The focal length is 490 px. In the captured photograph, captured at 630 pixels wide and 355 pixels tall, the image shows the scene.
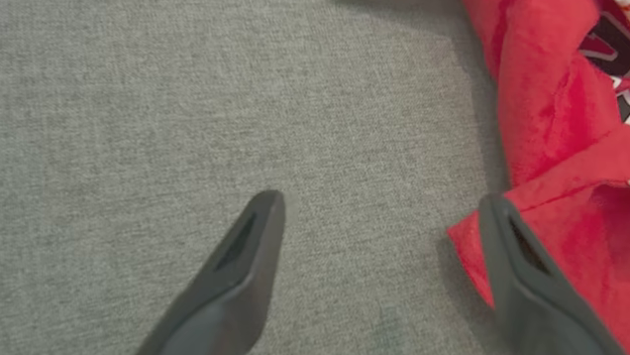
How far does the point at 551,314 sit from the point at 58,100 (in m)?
0.14

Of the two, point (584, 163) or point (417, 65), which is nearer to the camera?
point (584, 163)

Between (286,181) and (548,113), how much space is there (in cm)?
9.0

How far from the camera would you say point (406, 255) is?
15.8 cm

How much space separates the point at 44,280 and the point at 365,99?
11.4cm

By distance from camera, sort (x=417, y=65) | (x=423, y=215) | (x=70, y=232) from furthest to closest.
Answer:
(x=417, y=65), (x=423, y=215), (x=70, y=232)

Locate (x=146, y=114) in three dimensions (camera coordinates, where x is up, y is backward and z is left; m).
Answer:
(0.019, -0.154, 0.052)

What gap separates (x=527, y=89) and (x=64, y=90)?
147mm

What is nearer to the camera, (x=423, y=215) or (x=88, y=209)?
(x=88, y=209)

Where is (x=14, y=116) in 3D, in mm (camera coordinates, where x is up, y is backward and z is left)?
(18, -145, 86)

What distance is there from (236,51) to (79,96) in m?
0.05

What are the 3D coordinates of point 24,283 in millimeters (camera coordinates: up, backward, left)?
(-27, -130, 75)

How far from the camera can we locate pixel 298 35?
0.18 metres

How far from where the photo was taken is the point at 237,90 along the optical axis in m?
0.17

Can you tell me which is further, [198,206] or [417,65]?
[417,65]

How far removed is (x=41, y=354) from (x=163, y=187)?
5.3 cm

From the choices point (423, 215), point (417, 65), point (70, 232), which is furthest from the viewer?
point (417, 65)

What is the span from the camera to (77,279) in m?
0.13

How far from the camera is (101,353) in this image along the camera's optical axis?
0.423 ft

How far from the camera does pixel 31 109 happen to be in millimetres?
147

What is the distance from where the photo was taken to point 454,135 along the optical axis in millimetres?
178

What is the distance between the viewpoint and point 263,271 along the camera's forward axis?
9.0 cm

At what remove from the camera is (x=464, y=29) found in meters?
0.20
